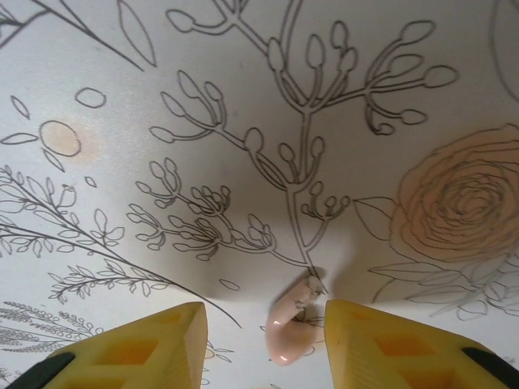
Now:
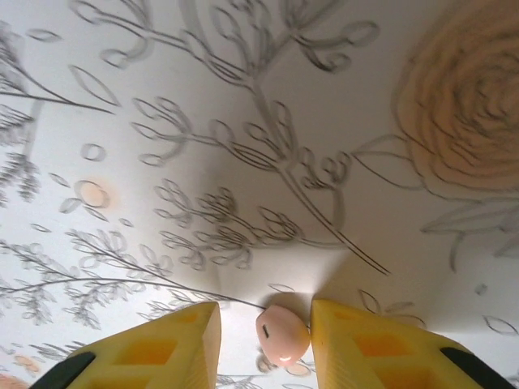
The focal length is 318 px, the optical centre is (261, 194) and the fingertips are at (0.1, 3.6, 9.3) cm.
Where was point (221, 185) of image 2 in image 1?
[225, 184]
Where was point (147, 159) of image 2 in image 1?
[156, 131]
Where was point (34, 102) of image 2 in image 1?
[40, 11]
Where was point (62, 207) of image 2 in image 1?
[8, 139]
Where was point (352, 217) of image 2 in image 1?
[323, 245]
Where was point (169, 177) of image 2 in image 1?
[172, 158]
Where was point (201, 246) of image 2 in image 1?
[169, 230]
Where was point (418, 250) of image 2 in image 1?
[358, 283]
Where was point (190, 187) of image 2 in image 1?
[190, 174]
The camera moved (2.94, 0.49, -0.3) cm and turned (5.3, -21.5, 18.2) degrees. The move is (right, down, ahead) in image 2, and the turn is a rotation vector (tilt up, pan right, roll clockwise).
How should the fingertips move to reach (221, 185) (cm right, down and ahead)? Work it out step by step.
In image 1: (225, 184)
Lens distortion: small
Corrected for the turn = (225, 184) rotated by (-5.3, 21.5, -18.2) degrees = (348, 206)
Shift in x = 348 - 221 = 127 px
Pixels from centre = 348 - 261 = 87 px
Depth = (focal length * move right - pixels from centre * move ahead) / shift = (318 * 2.94 - 87 * (-0.3)) / 127 = (934.92 - (-26.1)) / 127 = 961.02 / 127 = 7.6 cm
Right of the camera = (x - centre x) * depth / focal length = (221 - 261) * 7.6 / 318 = -1.0 cm
Down from the camera = (y - centre y) * depth / focal length = (185 - 194) * 7.6 / 318 = -0.2 cm
From the fingertips = (right, down, depth) - fingertips = (-1.0, -0.2, 7.6) - (0.1, 3.6, 9.3) = (-1.1, -3.8, -1.7) cm
Is that point where the fingertips would close? no
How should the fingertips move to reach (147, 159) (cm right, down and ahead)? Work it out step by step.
In image 1: (156, 131)
Lens distortion: small
Corrected for the turn = (156, 131) rotated by (-5.3, 21.5, -18.2) degrees = (269, 179)
Shift in x = 269 - 147 = 122 px
Pixels from centre = 269 - 261 = 8 px
Depth = (focal length * move right - pixels from centre * move ahead) / shift = (318 * 2.94 - 8 * (-0.3)) / 122 = (934.92 - (-2.4)) / 122 = 937.32 / 122 = 7.7 cm
Right of the camera = (x - centre x) * depth / focal length = (147 - 261) * 7.7 / 318 = -2.8 cm
Down from the camera = (y - centre y) * depth / focal length = (159 - 194) * 7.7 / 318 = -0.8 cm
From the fingertips = (right, down, depth) - fingertips = (-2.8, -0.8, 7.7) - (0.1, 3.6, 9.3) = (-2.9, -4.4, -1.6) cm
Is that point where the fingertips would close? no
